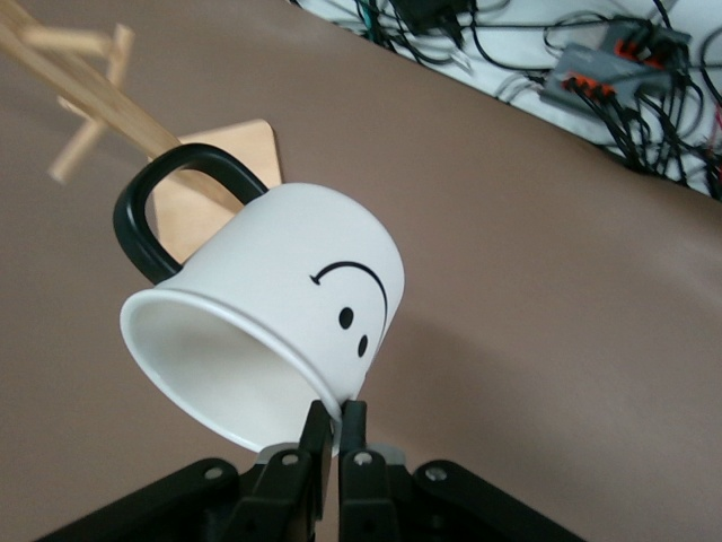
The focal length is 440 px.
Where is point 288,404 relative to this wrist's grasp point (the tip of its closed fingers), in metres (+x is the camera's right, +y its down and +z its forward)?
(-0.025, -0.002, 0.040)

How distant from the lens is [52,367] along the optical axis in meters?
0.535

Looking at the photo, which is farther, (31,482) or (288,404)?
(31,482)

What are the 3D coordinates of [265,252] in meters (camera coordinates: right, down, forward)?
(-0.036, -0.008, 0.157)

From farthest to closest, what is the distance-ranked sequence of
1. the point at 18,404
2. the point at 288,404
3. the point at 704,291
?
1. the point at 18,404
2. the point at 704,291
3. the point at 288,404

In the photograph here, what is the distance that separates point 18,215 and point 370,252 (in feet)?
1.957

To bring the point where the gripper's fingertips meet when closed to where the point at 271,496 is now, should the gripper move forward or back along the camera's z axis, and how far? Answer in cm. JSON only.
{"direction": "back", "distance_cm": 6.4}

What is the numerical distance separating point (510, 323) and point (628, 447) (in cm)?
18.6

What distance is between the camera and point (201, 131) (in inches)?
22.05

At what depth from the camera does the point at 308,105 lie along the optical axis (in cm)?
55.4

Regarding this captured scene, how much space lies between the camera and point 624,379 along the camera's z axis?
0.490 metres

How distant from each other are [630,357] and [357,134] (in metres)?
0.414

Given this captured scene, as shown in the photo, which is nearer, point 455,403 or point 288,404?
point 288,404

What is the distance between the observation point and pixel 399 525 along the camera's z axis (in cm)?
10.8

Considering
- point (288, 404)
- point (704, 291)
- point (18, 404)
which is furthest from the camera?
point (18, 404)

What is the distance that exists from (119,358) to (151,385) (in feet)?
0.177

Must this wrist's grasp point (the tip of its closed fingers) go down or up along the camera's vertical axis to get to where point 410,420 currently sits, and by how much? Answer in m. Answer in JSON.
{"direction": "down", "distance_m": 0.103}

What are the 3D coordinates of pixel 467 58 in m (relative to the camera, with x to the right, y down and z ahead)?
(0.133, -0.280, 0.559)

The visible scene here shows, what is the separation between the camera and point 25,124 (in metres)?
0.580

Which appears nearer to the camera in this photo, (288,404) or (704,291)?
(288,404)

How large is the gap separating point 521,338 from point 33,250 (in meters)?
0.618

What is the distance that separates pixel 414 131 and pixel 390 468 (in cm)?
48.2

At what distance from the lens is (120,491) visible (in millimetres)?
511

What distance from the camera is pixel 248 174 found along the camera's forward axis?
0.189 metres

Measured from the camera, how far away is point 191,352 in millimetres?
195

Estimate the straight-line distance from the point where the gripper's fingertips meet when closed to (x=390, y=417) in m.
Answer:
0.354

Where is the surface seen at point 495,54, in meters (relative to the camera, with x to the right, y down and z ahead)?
(0.169, -0.284, 0.559)
